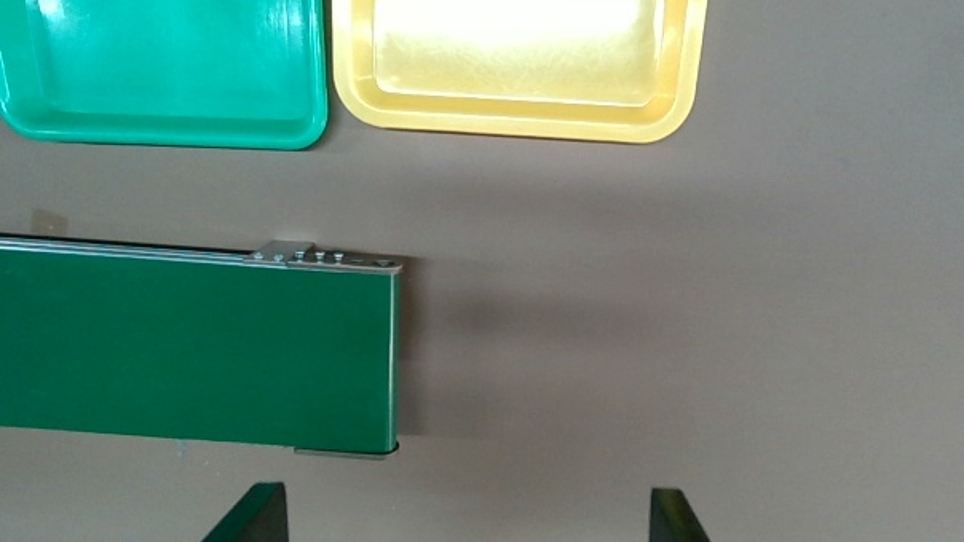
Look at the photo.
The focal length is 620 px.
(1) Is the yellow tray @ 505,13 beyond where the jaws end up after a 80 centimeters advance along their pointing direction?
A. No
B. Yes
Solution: A. No
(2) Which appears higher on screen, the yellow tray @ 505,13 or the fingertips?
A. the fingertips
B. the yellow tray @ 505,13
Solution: B. the yellow tray @ 505,13
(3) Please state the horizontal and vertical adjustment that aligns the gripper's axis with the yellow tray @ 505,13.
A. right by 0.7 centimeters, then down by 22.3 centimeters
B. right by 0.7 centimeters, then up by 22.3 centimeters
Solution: B. right by 0.7 centimeters, then up by 22.3 centimeters
